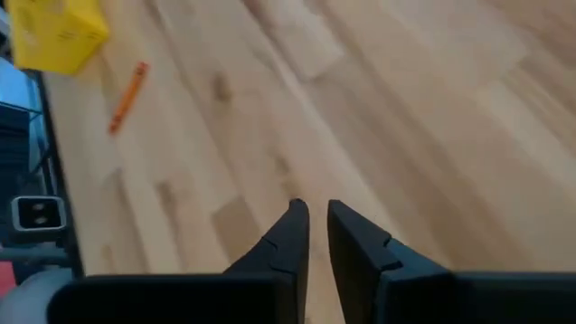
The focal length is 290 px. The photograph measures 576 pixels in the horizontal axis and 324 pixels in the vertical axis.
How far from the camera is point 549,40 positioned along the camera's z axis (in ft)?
0.560

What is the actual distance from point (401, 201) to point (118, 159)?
1.017 ft

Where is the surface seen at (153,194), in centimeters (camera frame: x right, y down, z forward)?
(-13.8, 3.3, 30.3)

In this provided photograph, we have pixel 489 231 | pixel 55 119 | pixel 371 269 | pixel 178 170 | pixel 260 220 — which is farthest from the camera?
pixel 55 119

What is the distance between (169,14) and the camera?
1.124ft

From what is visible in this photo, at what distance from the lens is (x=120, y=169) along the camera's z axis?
1.097ft

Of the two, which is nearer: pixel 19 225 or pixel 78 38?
pixel 19 225

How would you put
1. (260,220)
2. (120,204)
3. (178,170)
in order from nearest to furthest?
(260,220) → (178,170) → (120,204)

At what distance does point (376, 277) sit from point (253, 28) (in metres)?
0.271

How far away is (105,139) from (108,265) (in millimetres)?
147

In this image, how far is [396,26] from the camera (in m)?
0.215

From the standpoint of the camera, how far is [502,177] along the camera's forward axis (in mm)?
170

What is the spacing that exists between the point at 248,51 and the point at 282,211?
15.4cm

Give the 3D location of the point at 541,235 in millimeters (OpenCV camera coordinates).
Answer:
(140, 41, 157)

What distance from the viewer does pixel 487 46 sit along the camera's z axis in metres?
0.185

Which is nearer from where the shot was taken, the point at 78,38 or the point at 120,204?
the point at 120,204

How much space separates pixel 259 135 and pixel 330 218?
6.55 inches

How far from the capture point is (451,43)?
19.6 centimetres

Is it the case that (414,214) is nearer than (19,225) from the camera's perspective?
Yes

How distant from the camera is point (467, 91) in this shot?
186mm

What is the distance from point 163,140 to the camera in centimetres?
31.0

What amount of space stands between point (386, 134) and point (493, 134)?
0.064 metres

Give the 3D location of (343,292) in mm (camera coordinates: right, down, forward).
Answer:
(16, 39, 86)
